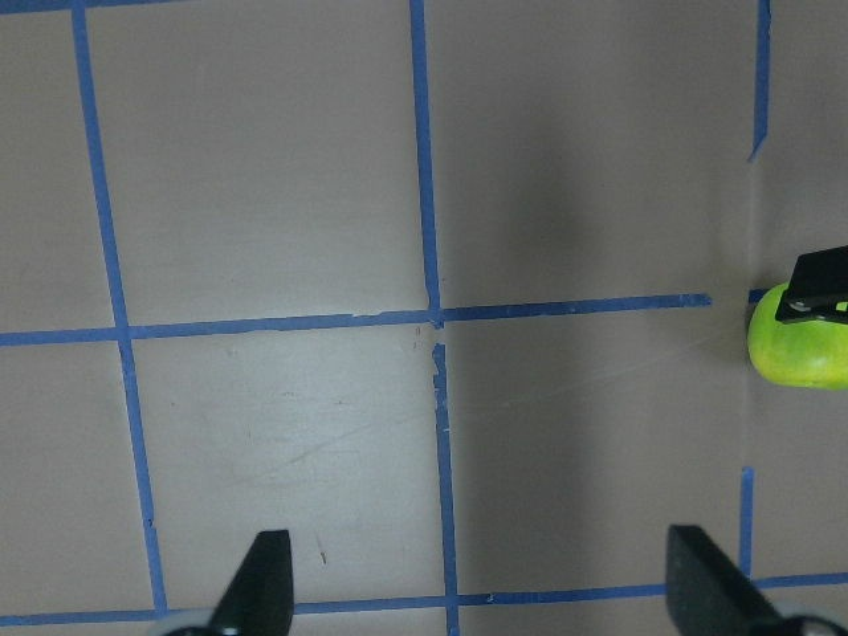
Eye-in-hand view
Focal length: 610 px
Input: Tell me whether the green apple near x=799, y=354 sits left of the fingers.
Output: No
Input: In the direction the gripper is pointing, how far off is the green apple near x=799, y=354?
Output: Roughly 24.8 cm ahead of the tips.
